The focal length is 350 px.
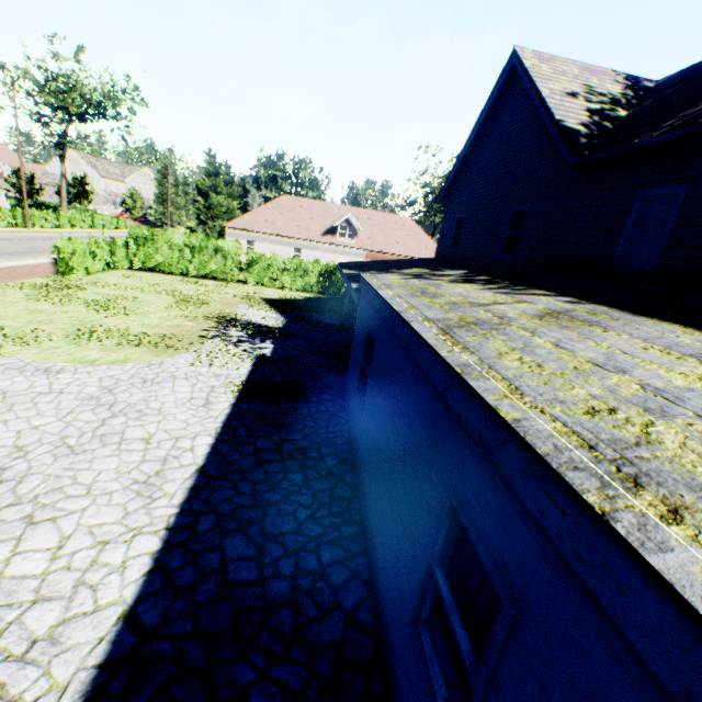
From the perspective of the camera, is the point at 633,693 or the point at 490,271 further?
the point at 490,271

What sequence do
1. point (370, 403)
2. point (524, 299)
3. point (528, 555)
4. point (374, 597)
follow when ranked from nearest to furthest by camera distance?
point (528, 555), point (374, 597), point (524, 299), point (370, 403)

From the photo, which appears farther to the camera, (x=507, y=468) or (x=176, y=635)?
(x=176, y=635)

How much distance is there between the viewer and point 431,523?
120 inches

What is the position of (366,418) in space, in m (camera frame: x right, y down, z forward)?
(0.29, 1.24, 6.44)

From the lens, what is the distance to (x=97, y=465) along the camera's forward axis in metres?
5.90

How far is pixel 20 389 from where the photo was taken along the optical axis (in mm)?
7711

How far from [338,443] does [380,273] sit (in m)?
4.16

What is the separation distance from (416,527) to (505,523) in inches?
61.0

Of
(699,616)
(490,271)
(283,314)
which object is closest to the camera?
(699,616)

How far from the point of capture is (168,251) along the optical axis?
75.8ft

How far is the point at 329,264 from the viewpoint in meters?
25.3

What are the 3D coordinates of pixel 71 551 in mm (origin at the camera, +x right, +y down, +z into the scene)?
(-3517, 2522, 4422)

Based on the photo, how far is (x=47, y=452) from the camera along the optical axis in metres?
6.02

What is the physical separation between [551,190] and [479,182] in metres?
5.27

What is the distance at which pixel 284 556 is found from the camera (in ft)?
15.8

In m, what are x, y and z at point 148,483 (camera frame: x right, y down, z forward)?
(-3.29, 2.15, 5.71)

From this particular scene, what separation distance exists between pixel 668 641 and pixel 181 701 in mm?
4063

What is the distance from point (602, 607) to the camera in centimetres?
137

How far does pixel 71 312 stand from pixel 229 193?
115 ft

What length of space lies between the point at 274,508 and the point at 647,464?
206 inches

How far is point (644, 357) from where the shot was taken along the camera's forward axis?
2.67 metres
